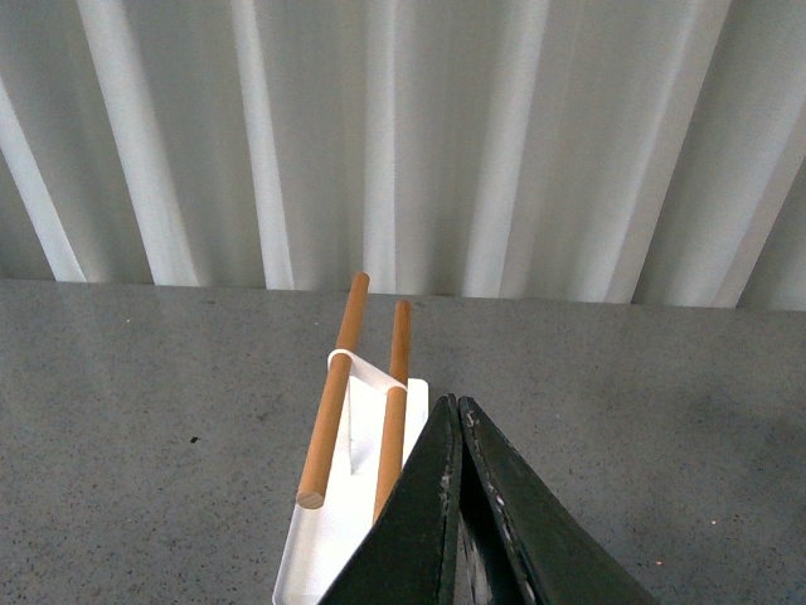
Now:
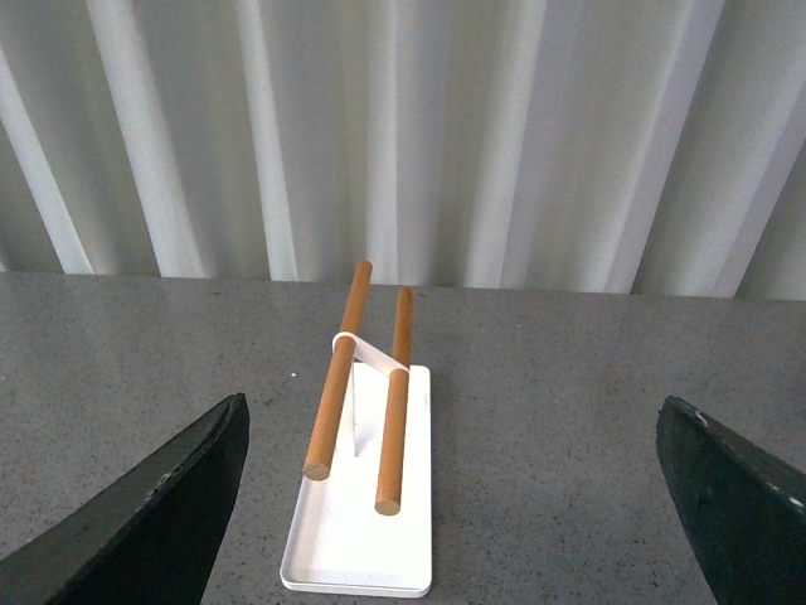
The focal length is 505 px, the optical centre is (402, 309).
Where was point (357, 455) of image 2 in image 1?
[353, 473]
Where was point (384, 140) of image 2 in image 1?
[382, 148]
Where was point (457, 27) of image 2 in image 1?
[457, 33]
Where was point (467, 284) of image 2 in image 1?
[466, 293]
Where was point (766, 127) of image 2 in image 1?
[769, 137]
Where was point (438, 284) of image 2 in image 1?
[437, 293]
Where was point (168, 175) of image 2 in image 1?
[161, 182]
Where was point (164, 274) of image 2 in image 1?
[157, 282]
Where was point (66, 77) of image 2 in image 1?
[57, 82]
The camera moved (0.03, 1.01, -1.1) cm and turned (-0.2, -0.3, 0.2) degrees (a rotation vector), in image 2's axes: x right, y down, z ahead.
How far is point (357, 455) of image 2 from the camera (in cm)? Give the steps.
Match in image 1: (353, 473)
Lens distortion: small
Corrected for the turn = (353, 473) rotated by (0.2, 0.3, -0.2) degrees = (356, 471)
Shift in y = 471 - 455 = 16 px
Pixels from centre = 471 - 309 = 162 px
Depth = (focal length * move down - pixels from centre * move ahead) / shift = (505 * 1.01 - 162 * (-1.1)) / 16 = (510.05 - (-178.2)) / 16 = 688.25 / 16 = 43.0 cm
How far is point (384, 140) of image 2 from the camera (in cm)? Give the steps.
Match in image 1: (382, 148)
Lens distortion: small
Corrected for the turn = (382, 148) rotated by (0.2, 0.3, -0.2) degrees = (384, 146)
Shift in y = 146 - 140 = 6 px, too small to triangulate
Depth by eye: about 59.5 cm
